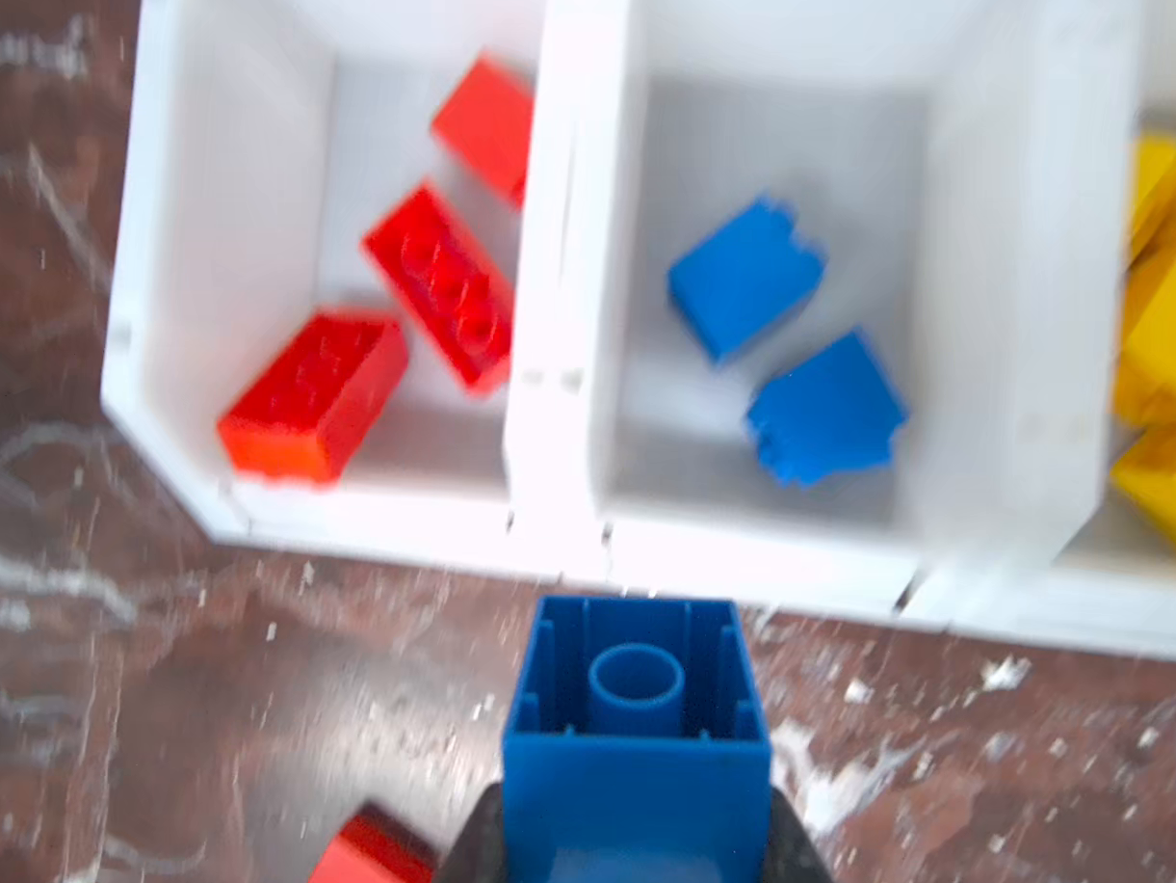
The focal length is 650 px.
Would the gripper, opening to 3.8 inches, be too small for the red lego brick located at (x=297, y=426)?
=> nope
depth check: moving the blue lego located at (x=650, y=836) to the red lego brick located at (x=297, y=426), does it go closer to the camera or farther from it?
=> farther
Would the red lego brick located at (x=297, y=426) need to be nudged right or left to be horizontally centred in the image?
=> right
